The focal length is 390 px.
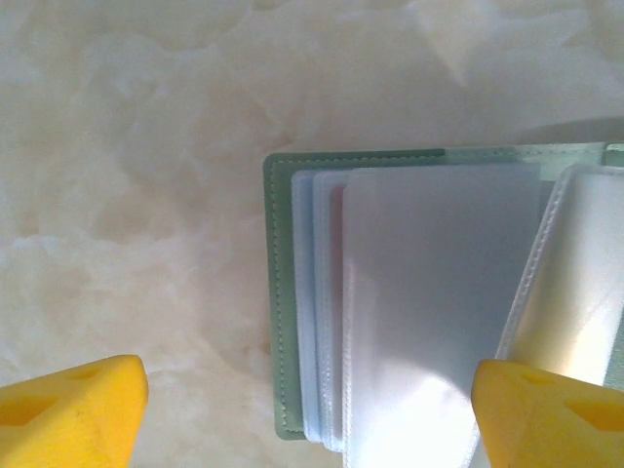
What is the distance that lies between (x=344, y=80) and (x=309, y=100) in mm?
13

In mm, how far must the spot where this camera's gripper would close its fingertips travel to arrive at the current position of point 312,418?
56

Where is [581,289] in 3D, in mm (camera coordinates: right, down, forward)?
(69, 13, 94)

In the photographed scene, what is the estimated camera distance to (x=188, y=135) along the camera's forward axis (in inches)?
5.37

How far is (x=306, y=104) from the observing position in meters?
0.128

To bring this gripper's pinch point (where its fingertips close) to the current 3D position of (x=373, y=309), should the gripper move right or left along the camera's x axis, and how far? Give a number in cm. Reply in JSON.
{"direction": "right", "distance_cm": 1.9}

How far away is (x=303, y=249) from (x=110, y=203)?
7.9 centimetres

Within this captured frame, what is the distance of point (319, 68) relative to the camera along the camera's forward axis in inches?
4.93

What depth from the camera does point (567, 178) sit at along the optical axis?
0.094 m

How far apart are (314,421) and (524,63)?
13.8 centimetres

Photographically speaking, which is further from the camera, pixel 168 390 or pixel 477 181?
pixel 168 390

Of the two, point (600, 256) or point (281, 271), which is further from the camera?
point (281, 271)

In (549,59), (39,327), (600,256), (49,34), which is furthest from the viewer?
(39,327)

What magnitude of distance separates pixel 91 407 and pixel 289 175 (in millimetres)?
85

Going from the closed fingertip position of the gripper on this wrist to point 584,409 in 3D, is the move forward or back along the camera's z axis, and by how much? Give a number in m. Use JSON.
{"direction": "back", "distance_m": 0.024}

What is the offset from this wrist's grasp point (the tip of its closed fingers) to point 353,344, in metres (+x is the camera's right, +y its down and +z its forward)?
(0.013, -0.002, 0.020)

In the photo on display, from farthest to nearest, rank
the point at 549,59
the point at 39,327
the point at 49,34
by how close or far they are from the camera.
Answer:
the point at 39,327 > the point at 49,34 > the point at 549,59

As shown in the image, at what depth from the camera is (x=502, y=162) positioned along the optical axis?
0.118m

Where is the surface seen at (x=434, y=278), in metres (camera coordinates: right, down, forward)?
(0.036, 0.011, 0.107)

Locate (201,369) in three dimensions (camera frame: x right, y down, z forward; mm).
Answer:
(-42, 53, 153)

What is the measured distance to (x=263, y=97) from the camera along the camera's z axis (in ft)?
0.426

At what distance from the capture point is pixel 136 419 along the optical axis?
3.56 inches

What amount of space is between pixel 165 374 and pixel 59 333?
0.050m

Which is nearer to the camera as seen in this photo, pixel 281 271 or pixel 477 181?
pixel 477 181

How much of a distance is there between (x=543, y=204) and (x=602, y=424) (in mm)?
57

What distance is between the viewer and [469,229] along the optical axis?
10.4 cm

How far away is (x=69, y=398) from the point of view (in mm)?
69
